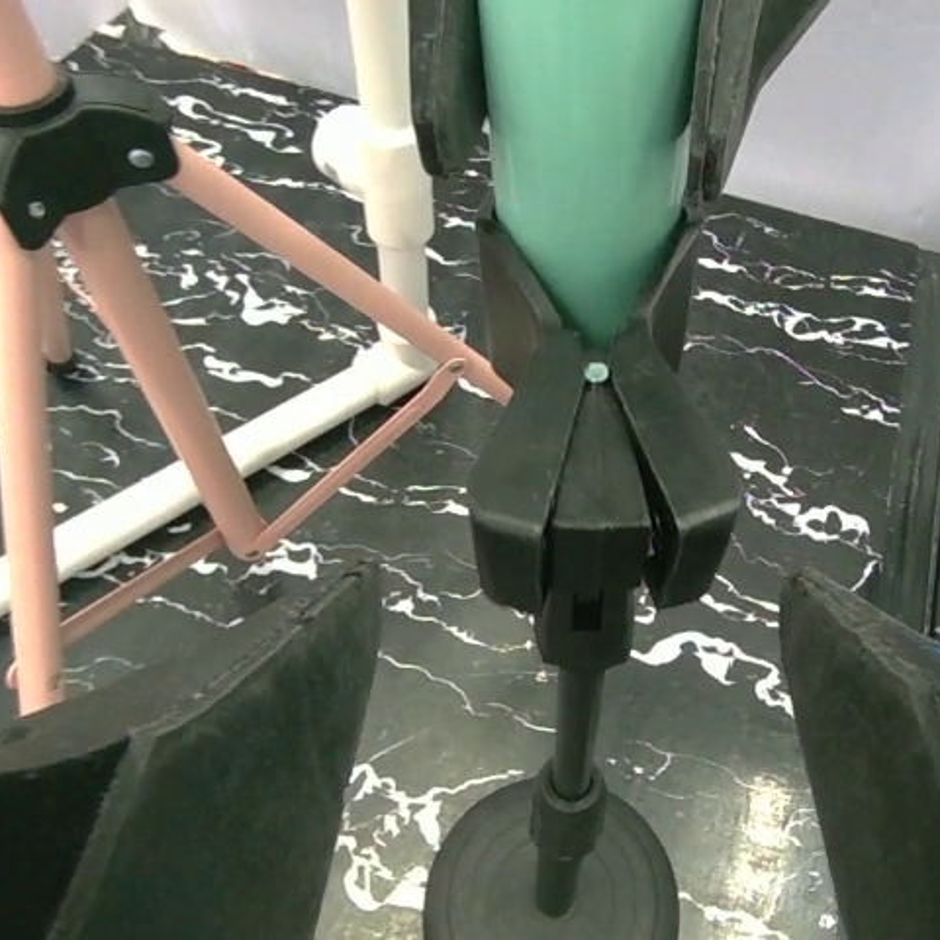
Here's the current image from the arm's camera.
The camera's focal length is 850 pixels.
Seen from the camera, would moving rightward make the gripper's sideways miss of the pink tripod leg at [14, 292] worse? yes
Would swinging the camera right bring the pink tripod leg at [14, 292] closer to the middle of the image? no
